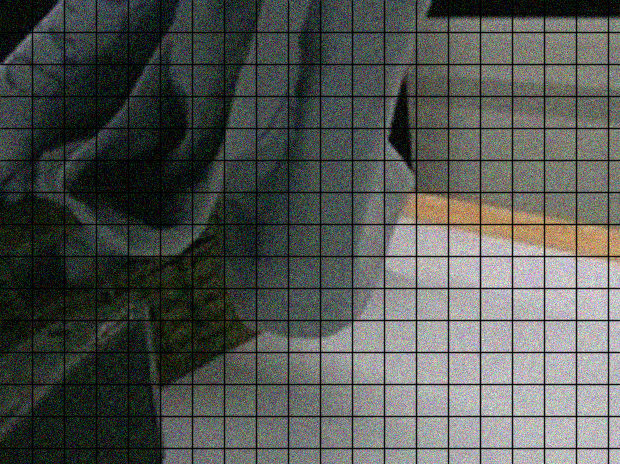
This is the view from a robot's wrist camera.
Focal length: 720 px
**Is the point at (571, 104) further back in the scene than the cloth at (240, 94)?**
yes

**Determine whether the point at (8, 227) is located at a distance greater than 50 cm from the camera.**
no

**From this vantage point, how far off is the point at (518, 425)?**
31.7 cm

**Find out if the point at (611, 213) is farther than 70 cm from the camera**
yes

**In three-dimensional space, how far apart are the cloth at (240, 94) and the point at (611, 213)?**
138.0 cm

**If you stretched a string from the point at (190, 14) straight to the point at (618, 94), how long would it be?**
129.4 cm

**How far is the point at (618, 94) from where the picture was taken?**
135.8 cm

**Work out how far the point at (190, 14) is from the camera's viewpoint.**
25.4 cm

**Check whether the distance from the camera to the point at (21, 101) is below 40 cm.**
yes

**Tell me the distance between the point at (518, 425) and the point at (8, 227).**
24.3 cm

